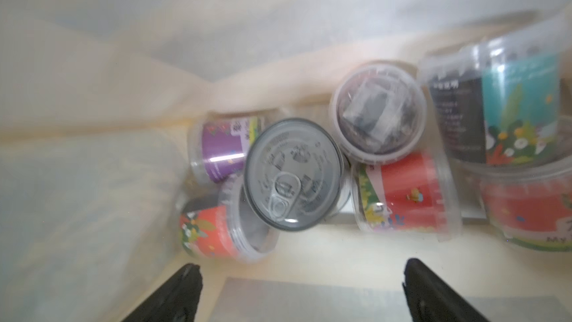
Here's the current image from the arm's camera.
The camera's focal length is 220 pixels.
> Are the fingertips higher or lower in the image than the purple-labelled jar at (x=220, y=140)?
In the image, the fingertips appear lower than the purple-labelled jar at (x=220, y=140).
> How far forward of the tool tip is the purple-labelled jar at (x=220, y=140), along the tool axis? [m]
Around 0.13 m forward.
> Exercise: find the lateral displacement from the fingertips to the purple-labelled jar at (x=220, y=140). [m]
About 0.08 m to the left.
